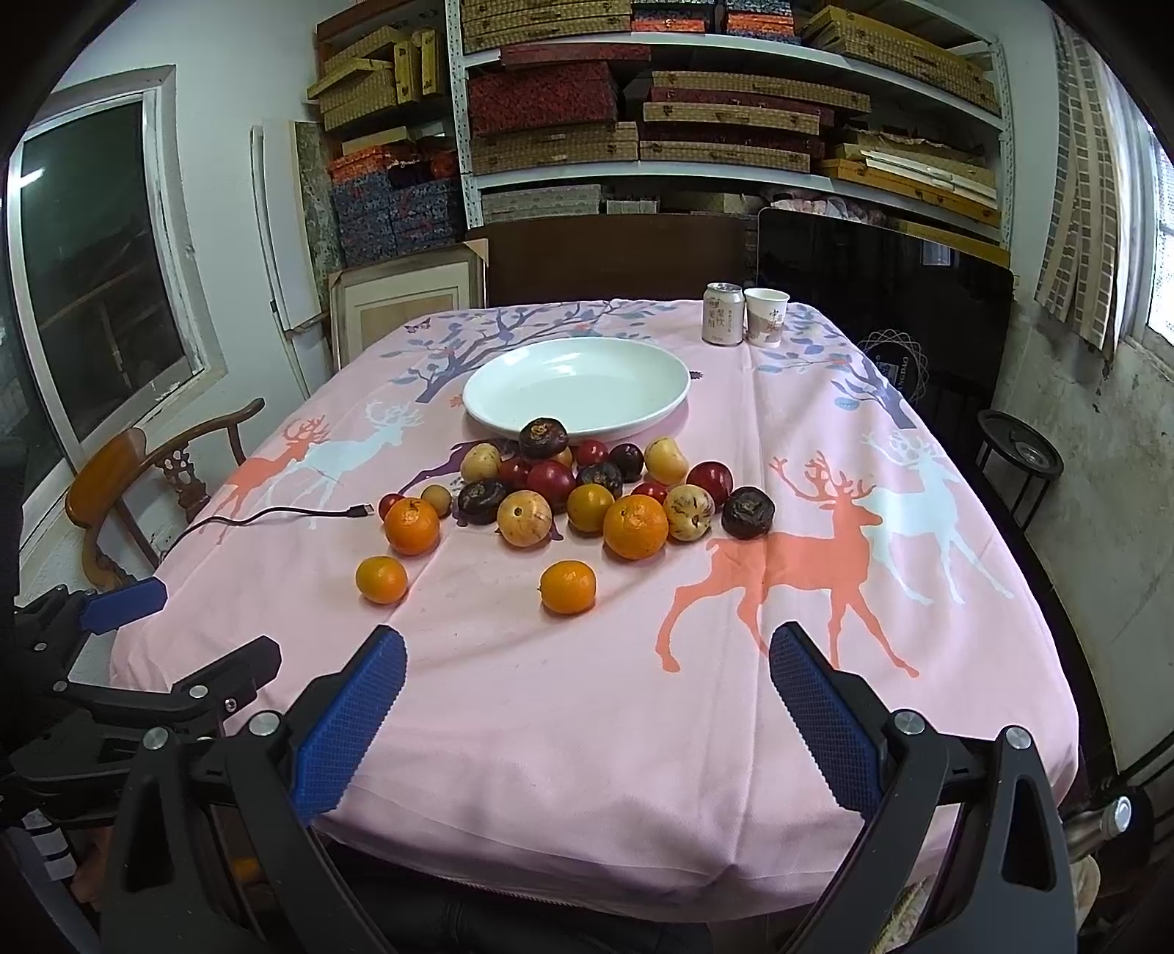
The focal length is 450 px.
Q: Is the little fruit near (523, 514) under 2.1 cm across? Format: JSON
A: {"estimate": false}
Q: Compared to the little fruit near (523, 514), is the paper cup near (764, 303) down or up on screen? Format: JSON
A: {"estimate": "up"}
Q: Direction check: does moving the little fruit near (523, 514) to the drink can near (723, 323) mean going left or right in the image? Format: JSON
A: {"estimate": "right"}
Q: Going by the image alone, is the paper cup near (764, 303) on the right or the left of the little fruit near (523, 514)? Format: JSON
A: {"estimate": "right"}
Q: How do I get the little fruit near (523, 514) to the location of the white plate near (609, 389)? Answer in camera directions: left/right, up/down, forward/back. I need it in centimeters. Positive means left and up and forward. Format: JSON
A: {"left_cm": -7.3, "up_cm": 14.4, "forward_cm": 19.6}
Q: Which way, closer to the camera or farther from it, must the little fruit near (523, 514) be carried to arrive at the drink can near (723, 323)? Format: JSON
A: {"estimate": "farther"}
